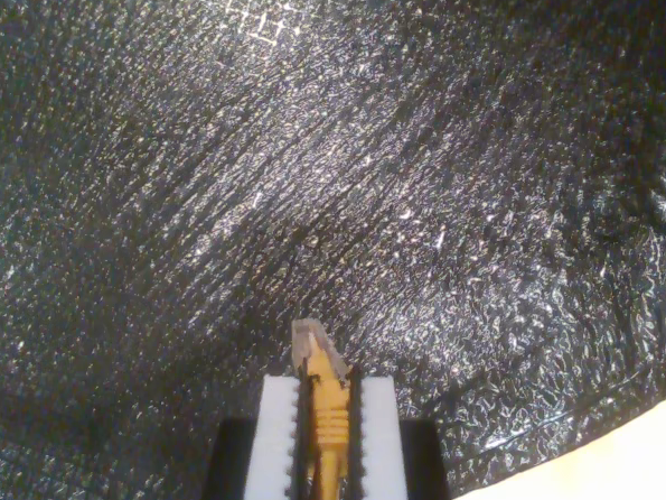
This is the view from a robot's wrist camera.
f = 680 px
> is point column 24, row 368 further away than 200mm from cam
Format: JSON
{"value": true}
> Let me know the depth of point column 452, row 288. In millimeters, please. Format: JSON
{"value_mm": 321}
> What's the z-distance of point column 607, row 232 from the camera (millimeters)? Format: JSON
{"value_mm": 320}
